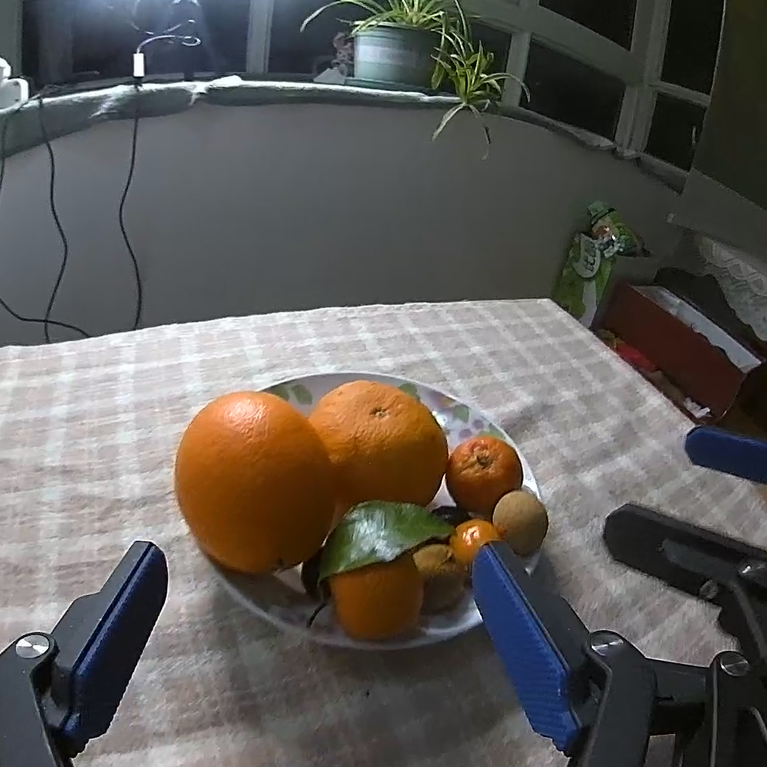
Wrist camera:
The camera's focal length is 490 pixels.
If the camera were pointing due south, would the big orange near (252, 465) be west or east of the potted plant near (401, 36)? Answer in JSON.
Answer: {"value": "east"}
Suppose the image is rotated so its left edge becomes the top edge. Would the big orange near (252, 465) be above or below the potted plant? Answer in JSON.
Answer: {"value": "above"}
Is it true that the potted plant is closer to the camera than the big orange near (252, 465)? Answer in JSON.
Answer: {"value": "no"}
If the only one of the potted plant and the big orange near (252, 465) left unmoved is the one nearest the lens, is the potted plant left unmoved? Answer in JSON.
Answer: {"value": "no"}
